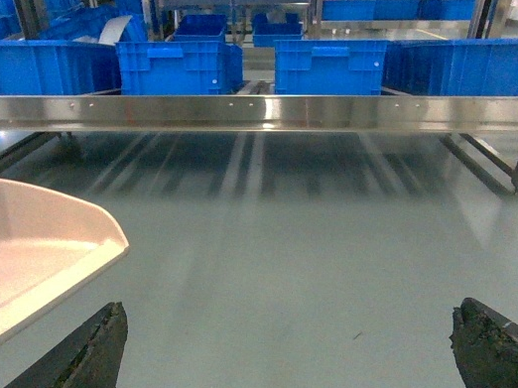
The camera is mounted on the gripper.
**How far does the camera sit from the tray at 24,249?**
About 30.1 cm

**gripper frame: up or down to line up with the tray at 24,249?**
Down

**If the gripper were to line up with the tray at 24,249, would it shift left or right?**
Left

